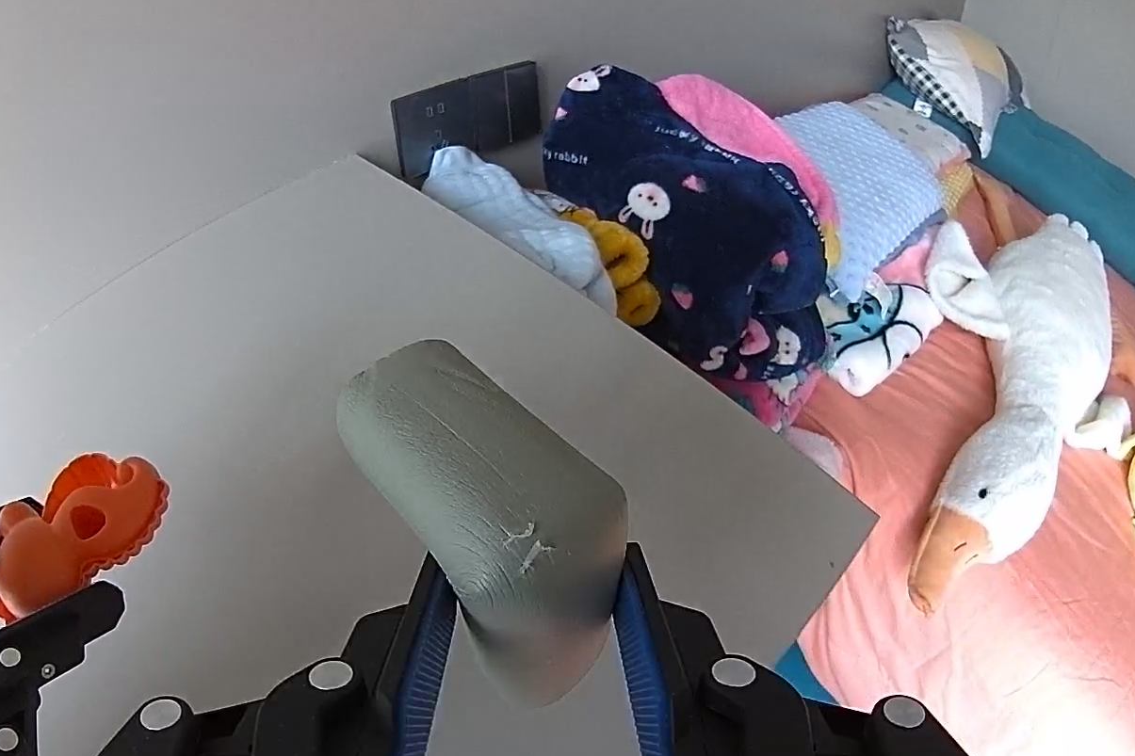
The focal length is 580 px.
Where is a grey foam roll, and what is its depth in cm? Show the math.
Position in the image: (521, 521)
Endpoints: (430, 553), (583, 456)
Size in the image = √((583 - 430)² + (553 - 456)²) = 181 px
True size ≈ 3.2 cm
Depth = focal length × true size / size in the image = 580 × 3.2 / 181 = 10.3 cm
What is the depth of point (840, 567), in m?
0.228
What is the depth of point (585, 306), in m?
0.329
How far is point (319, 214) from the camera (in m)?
0.403
